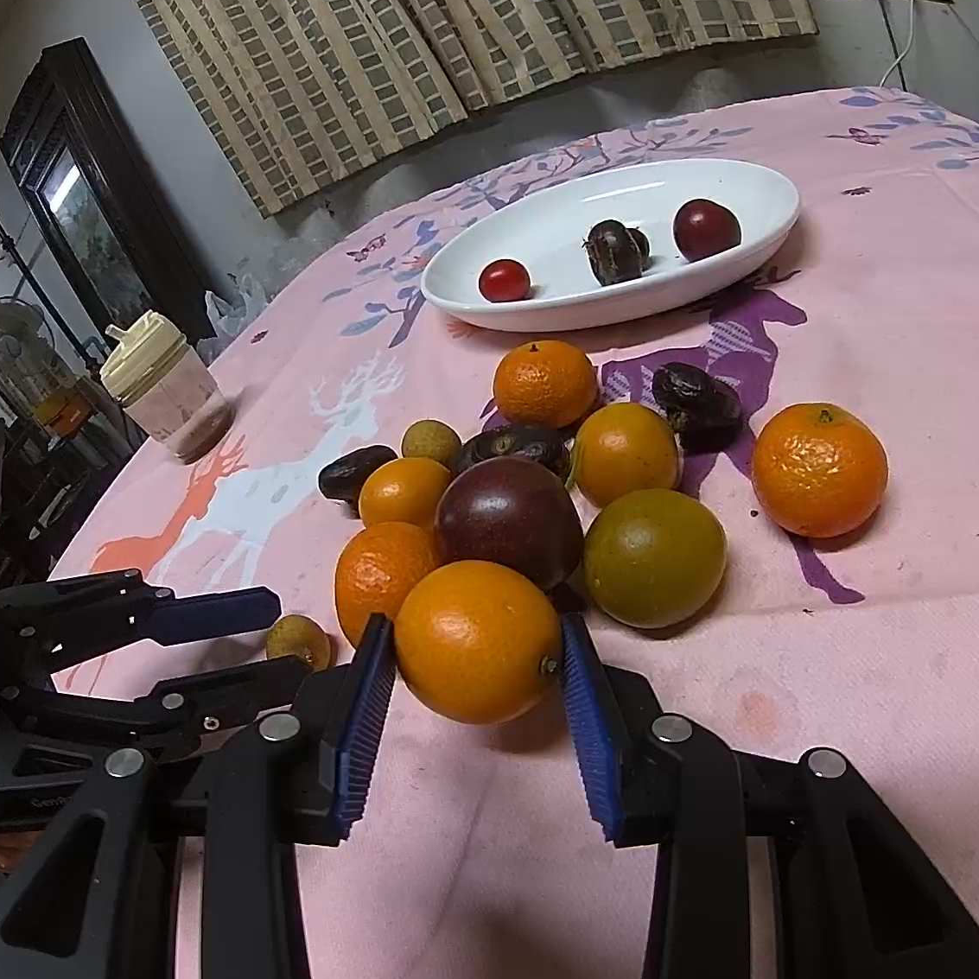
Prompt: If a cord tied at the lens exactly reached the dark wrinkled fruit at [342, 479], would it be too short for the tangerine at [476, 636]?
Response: No.

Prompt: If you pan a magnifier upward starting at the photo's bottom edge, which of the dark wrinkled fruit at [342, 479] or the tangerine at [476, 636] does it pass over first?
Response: The tangerine.

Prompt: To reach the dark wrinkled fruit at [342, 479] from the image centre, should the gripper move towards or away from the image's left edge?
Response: Towards.

